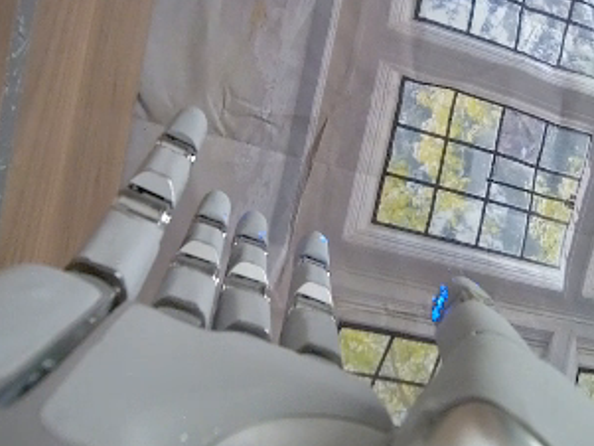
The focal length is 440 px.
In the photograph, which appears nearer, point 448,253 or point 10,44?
point 10,44

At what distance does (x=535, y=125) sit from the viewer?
0.56 meters

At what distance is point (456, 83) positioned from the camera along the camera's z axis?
53.4cm

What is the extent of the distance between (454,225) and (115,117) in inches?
15.64

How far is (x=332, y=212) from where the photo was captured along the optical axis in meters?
0.51

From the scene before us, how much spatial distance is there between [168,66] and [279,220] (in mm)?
202

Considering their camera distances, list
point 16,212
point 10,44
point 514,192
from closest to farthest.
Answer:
point 10,44 → point 16,212 → point 514,192

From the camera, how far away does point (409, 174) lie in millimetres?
526

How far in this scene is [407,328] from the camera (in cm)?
53.7

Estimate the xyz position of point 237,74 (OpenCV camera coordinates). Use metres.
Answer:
(-0.068, -0.156, 0.499)

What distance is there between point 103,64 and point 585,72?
1.880 feet

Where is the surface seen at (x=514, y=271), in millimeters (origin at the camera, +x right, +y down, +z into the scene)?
(274, 57, 559)

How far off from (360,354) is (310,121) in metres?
0.26

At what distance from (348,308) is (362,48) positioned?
28.3 cm

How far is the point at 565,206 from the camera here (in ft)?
1.89

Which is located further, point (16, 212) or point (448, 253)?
point (448, 253)

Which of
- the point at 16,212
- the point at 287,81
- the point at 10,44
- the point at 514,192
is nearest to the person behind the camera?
the point at 10,44

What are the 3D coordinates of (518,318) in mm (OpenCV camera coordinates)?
(281, 113, 563)

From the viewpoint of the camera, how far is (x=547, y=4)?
0.56 meters

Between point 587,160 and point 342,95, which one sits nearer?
point 342,95

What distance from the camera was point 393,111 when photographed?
1.708 ft

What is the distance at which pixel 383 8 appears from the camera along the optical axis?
0.52 m

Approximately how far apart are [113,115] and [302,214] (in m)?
0.22
